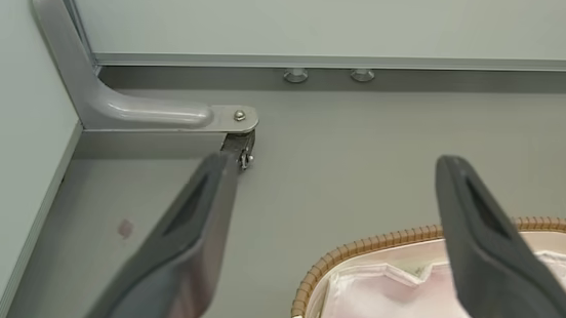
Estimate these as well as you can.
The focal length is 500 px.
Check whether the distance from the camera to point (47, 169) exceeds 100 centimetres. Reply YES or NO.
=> NO
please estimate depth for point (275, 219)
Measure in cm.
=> 60.9
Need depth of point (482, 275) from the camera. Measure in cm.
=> 8.0
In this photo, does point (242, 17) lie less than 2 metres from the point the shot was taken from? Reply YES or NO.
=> YES
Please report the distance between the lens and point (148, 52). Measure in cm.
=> 69.1
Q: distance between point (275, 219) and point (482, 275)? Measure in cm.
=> 53.4
